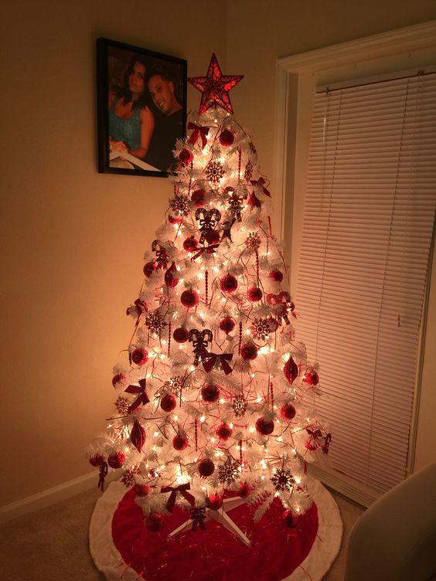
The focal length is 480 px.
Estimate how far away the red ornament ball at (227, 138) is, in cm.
195.0
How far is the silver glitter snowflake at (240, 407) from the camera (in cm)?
202.0
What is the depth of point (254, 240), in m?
2.010
